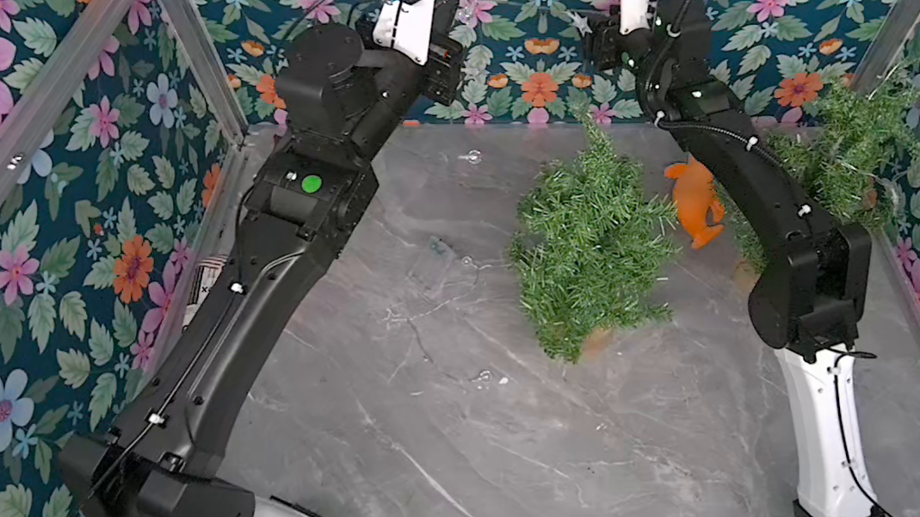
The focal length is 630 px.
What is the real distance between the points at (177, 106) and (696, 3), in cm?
86.5
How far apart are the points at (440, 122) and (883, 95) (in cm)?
78.2
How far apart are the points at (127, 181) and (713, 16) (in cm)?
97.2
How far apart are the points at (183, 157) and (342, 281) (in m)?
0.367
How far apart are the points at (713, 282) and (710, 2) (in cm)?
46.7
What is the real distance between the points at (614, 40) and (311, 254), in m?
0.518
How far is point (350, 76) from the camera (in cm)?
46.7
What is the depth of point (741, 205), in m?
0.672
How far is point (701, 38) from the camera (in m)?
0.718
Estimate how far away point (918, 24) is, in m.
1.041
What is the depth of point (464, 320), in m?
0.974
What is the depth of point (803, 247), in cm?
59.3
